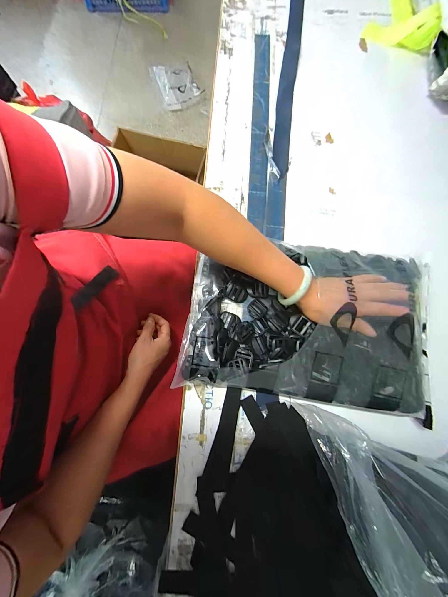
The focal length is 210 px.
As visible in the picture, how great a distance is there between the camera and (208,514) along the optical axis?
317 millimetres

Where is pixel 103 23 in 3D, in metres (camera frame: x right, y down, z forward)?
(-0.809, -1.852, 1.432)

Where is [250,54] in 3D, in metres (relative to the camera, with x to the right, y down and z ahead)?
(0.065, -0.598, 0.523)

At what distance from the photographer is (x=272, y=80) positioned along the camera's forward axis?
1.658 feet

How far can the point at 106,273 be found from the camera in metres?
0.394

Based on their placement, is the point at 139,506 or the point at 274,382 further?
the point at 139,506

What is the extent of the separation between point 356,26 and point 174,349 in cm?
94.0

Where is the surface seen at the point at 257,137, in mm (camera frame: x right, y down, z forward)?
(74, -349, 463)

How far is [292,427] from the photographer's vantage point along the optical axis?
31.4 centimetres

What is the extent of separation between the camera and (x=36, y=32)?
59.23 inches

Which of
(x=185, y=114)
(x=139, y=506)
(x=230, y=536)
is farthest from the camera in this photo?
(x=185, y=114)

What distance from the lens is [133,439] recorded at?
0.374 metres

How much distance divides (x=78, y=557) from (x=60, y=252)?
2.401 feet

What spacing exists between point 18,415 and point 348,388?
0.430 metres

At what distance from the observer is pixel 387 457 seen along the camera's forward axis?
0.281 meters

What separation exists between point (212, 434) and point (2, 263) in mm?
336

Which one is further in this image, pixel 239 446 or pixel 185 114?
pixel 185 114

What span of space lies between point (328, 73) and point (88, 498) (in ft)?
3.258

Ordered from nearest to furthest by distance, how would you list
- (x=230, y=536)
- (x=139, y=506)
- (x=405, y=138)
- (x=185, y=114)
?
(x=230, y=536) < (x=405, y=138) < (x=139, y=506) < (x=185, y=114)

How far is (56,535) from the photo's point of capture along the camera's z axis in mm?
272

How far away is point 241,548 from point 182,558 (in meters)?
0.084

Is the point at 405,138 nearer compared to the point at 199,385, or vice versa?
the point at 199,385

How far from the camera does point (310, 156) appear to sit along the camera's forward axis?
0.455m
